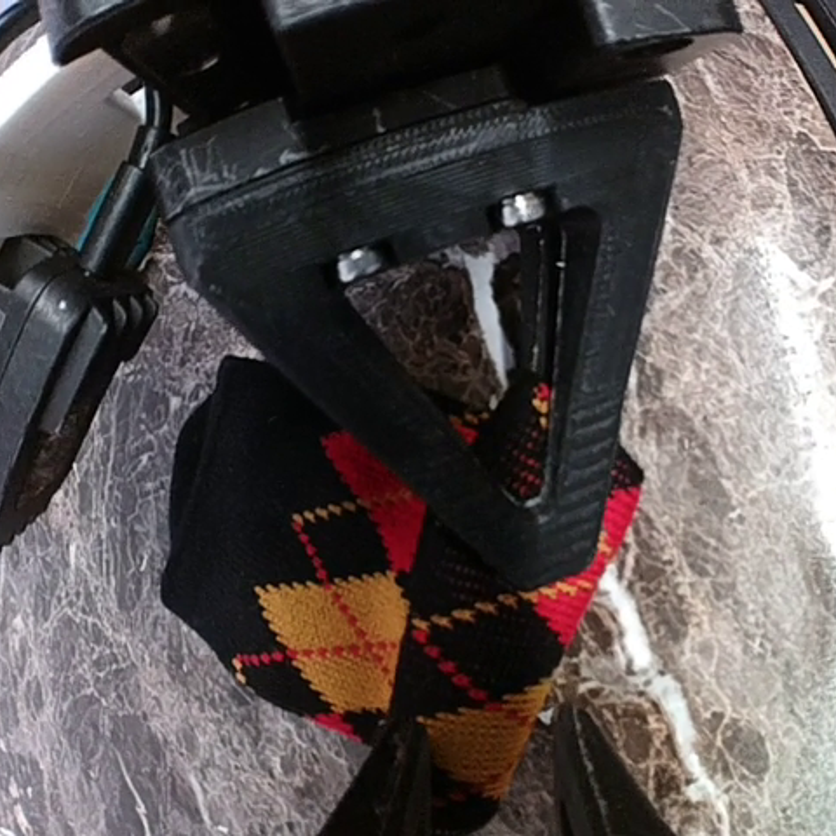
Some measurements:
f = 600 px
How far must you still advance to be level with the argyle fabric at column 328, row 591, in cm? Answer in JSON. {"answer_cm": 3.8}
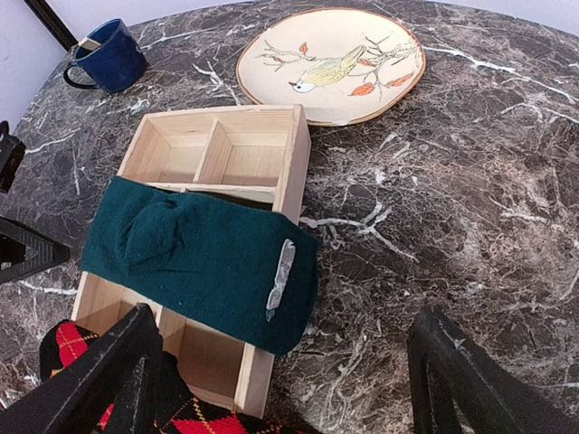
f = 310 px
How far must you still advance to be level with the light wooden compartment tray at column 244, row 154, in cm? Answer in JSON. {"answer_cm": 22.4}
